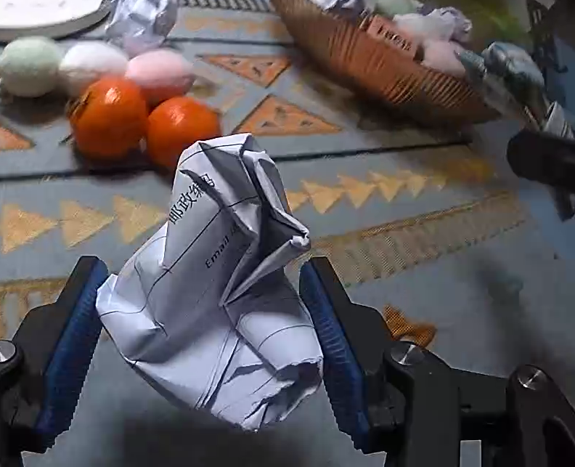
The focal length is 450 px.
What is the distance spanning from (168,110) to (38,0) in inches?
6.42

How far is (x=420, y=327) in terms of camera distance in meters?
0.223

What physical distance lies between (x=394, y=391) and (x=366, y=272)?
157 millimetres

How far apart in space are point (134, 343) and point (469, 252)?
23.5 centimetres

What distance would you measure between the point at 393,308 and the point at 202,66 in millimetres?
205

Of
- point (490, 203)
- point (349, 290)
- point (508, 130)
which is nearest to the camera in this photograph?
point (349, 290)

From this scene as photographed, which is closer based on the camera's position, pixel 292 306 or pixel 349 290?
pixel 292 306

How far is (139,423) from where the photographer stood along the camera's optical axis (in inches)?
5.80

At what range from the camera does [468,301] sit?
0.810 feet

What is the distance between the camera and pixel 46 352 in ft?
0.238

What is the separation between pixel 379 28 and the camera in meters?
0.303

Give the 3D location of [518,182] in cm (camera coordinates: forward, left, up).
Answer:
(35.8, -20.6, 3.5)

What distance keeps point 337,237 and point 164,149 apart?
10.2cm

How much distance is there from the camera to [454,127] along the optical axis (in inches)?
14.66

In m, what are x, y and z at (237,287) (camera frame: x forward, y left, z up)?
(0.103, 0.011, -0.013)

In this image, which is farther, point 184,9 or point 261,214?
point 184,9

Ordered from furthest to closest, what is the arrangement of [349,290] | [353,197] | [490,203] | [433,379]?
[490,203] → [353,197] → [349,290] → [433,379]

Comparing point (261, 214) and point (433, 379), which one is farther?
point (261, 214)

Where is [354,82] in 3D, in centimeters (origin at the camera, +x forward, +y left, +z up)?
(29.5, -4.9, 10.2)

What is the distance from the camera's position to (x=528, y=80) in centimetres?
15.3

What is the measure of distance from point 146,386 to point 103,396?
0.017 m

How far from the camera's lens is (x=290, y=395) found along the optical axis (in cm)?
9.8

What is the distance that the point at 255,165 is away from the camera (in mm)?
99
